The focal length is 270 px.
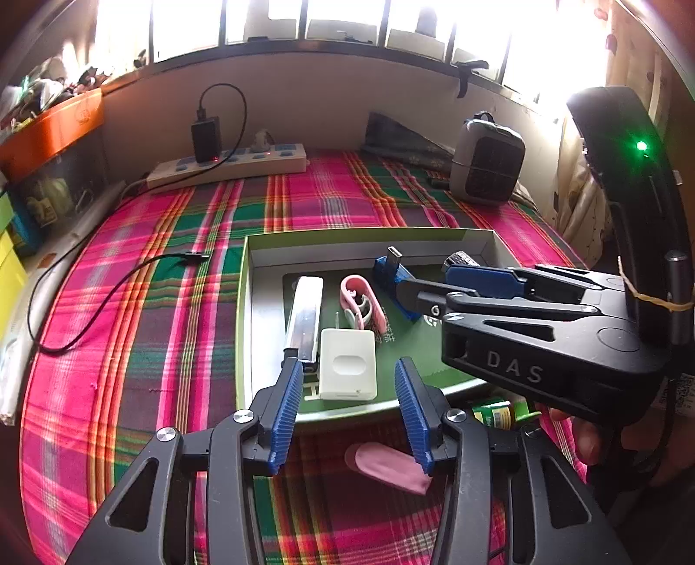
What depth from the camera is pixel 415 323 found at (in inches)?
7.96

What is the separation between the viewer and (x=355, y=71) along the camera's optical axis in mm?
343

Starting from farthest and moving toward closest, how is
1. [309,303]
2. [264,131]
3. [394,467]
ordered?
[264,131], [309,303], [394,467]

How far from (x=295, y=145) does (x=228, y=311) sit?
0.323 m

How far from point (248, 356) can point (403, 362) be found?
0.098 metres

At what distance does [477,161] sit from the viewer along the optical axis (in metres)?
0.311

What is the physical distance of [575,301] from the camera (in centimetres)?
10.4

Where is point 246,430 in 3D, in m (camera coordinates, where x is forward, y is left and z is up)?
(0.071, 0.031, -0.041)

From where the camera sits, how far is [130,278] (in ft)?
0.651

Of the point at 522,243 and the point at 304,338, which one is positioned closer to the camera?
the point at 304,338

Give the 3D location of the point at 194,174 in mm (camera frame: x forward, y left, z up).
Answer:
(316, 222, 177)

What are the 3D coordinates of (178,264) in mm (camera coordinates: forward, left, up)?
(217, 160, 30)

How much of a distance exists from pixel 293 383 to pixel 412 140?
0.469 meters

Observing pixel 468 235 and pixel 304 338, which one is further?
pixel 468 235

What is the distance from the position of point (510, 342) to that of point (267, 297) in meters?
0.175

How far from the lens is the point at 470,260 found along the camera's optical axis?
22.2cm

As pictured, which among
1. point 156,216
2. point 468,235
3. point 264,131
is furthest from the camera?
point 264,131

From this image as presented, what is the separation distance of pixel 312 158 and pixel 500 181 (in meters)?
0.308

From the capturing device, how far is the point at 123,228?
0.252 metres

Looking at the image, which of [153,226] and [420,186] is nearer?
[153,226]

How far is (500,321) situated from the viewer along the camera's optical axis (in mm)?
79

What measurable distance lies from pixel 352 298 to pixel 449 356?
0.111 metres

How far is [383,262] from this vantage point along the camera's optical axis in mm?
210
